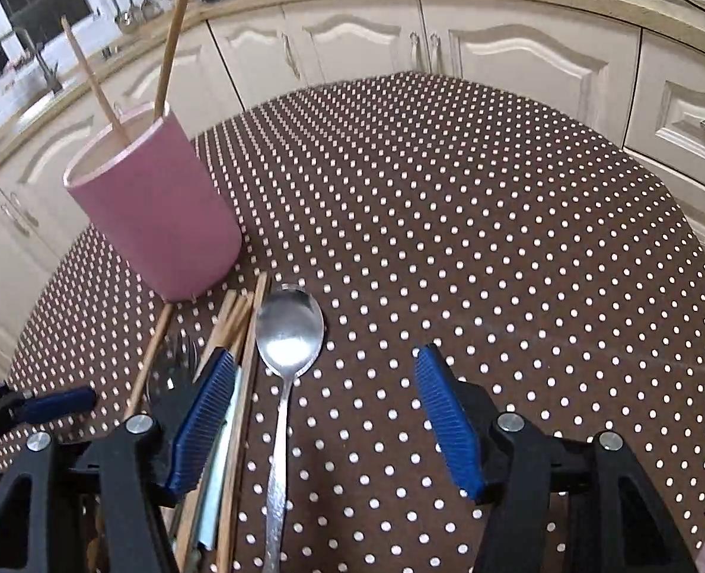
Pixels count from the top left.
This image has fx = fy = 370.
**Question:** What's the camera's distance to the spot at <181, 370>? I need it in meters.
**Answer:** 0.197 meters.

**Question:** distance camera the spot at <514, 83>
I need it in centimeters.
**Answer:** 53.9 centimeters.

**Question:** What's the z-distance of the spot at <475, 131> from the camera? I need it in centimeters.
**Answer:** 27.4 centimeters.

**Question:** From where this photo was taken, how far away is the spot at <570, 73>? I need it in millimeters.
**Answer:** 450 millimeters.

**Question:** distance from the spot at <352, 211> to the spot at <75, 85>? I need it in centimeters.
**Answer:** 105.8 centimeters.

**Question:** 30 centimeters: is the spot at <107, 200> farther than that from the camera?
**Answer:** No.

